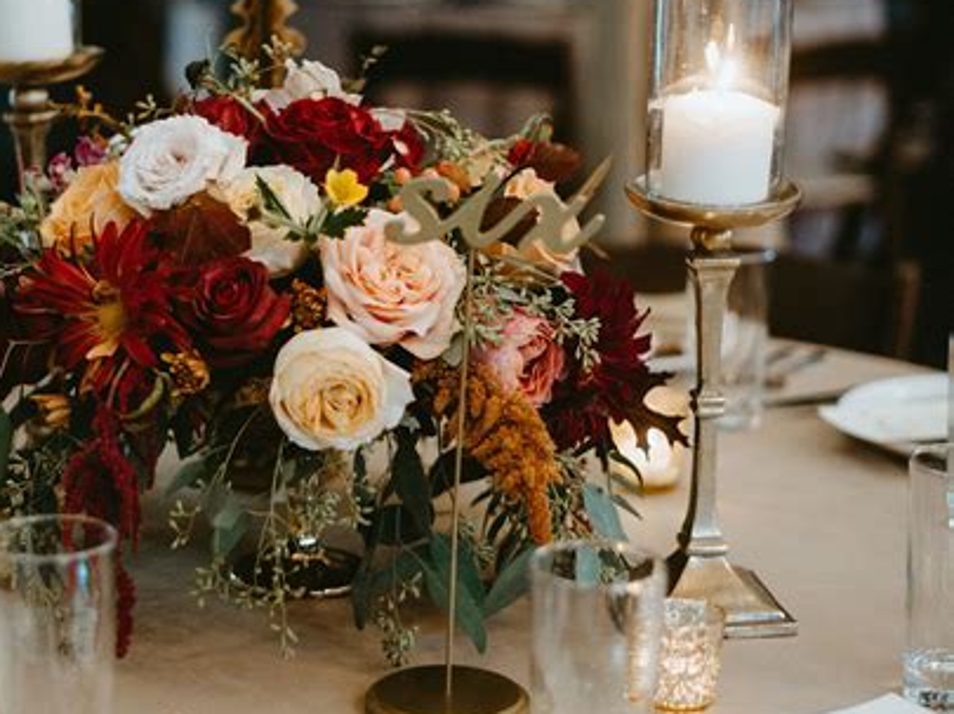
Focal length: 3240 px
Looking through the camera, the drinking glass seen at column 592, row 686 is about 1.59m away.
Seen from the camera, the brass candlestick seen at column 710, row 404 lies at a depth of 1.90m.
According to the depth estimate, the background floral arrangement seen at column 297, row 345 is 1.76m from the camera.
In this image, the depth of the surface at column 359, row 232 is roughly 1.79m.
